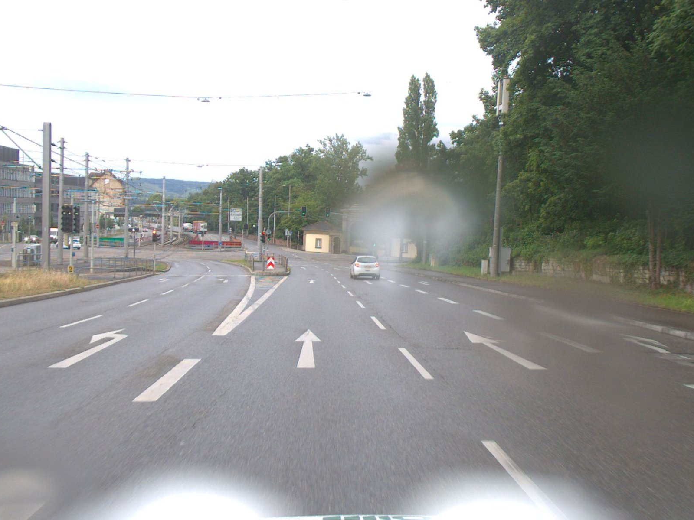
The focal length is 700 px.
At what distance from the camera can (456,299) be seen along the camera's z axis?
75.8ft

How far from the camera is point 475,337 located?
1276 cm

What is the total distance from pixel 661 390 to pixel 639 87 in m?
17.5

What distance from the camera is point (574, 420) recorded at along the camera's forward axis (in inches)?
252

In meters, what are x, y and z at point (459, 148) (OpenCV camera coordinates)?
(9.25, -8.77, 57.69)

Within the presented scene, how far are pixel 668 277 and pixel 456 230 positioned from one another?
4911 cm

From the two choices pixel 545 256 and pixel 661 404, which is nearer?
pixel 661 404

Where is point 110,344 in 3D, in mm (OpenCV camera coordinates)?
(-3816, 1302, 11285)

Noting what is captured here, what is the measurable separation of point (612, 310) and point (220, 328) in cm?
1024

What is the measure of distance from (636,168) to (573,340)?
10.9m

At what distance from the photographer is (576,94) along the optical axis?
77.8ft

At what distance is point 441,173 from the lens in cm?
5853

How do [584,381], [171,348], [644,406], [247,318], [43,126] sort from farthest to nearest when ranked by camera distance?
[43,126] → [247,318] → [171,348] → [584,381] → [644,406]

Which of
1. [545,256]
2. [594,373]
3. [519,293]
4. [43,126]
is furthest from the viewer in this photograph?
[545,256]

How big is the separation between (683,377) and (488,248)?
43.1 meters

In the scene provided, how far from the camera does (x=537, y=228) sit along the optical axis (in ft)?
146

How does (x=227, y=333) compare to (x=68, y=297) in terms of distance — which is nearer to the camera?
(x=227, y=333)

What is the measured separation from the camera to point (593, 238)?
31.7m

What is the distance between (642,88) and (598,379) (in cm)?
1870

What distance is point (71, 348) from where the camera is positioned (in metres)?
10.9

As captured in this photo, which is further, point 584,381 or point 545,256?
point 545,256

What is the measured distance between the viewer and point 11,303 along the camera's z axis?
64.6 ft

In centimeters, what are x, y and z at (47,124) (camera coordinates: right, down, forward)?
(-1381, -597, 3222)
